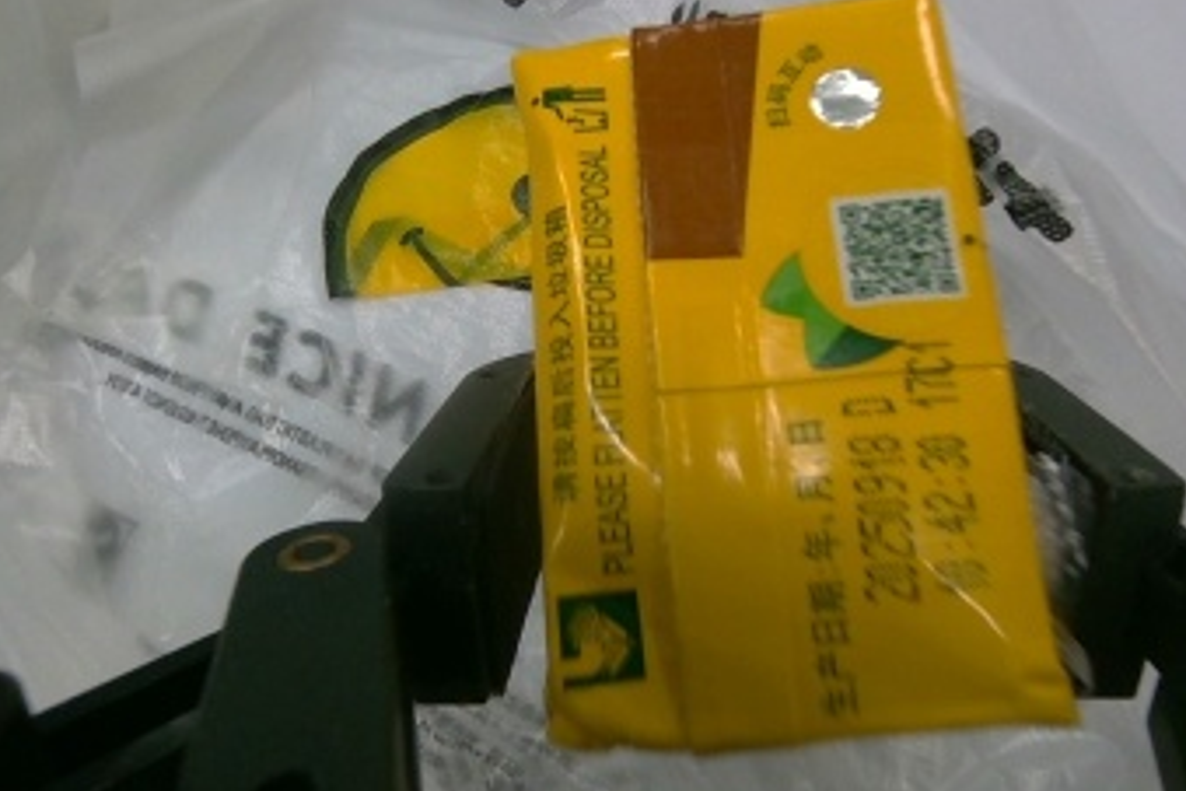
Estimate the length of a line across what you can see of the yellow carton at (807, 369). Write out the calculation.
Actual size: about 4.9 cm
Endpoints: (541, 392), (1005, 353)
Size in pixels = sqrt((1005 - 541)^2 + (392 - 353)^2) = 466 px
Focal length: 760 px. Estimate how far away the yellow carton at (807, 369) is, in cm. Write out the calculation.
Distance from the camera = focal length * actual size / size in pixels = 760 * 4.9 / 466 = 8.0 cm
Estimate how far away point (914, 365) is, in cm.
8.2
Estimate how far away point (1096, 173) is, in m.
0.17
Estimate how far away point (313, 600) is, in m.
0.06
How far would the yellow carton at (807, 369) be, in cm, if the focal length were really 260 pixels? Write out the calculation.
Distance from the camera = focal length * actual size / size in pixels = 260 * 4.9 / 466 = 2.7 cm
